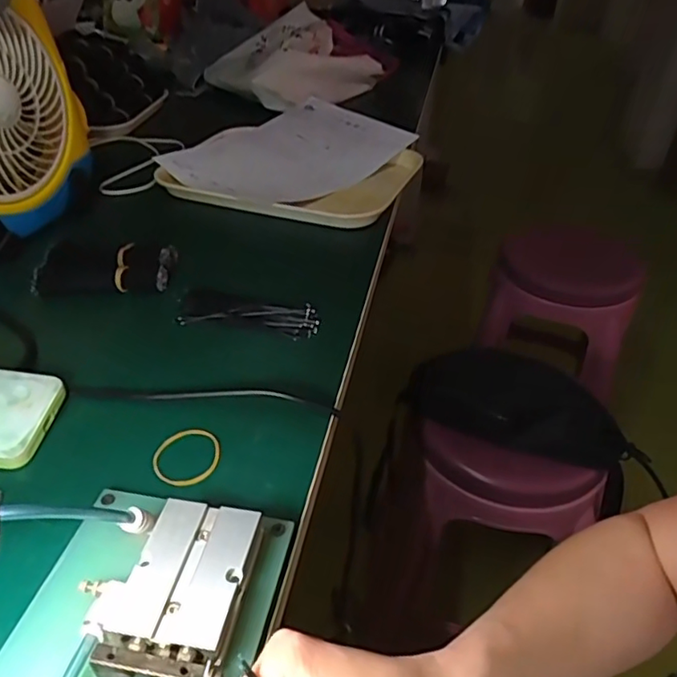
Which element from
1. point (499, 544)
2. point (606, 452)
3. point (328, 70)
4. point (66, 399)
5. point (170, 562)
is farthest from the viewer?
point (328, 70)

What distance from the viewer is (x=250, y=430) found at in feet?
1.322

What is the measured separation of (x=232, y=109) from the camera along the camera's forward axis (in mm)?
998

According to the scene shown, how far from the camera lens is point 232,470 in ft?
1.234

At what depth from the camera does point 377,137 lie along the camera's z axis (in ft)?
2.665

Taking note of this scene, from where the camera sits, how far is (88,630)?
270 millimetres

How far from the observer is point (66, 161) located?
636mm

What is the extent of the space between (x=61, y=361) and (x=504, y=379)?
0.518 meters

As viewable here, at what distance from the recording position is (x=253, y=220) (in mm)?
674

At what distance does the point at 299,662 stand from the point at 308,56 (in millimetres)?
982

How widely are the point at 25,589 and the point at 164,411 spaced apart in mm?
138

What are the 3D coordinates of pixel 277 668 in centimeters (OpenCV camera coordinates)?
(-2.6, 14.1, 24.8)

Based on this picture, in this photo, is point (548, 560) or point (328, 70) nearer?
point (548, 560)

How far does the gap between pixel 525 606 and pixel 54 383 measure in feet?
1.115

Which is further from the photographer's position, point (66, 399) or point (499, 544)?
point (499, 544)

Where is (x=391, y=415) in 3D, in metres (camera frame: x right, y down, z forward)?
(0.080, 0.118, 0.882)

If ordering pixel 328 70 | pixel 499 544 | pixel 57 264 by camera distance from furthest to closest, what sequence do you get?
pixel 328 70 → pixel 499 544 → pixel 57 264

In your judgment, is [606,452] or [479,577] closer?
[606,452]

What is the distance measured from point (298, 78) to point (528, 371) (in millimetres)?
617

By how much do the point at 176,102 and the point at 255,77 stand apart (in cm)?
17.8

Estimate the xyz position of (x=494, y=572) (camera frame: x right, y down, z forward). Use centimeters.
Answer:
(23.8, 35.7, 88.3)

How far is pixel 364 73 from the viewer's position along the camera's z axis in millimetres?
1067

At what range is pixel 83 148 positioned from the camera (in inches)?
25.95
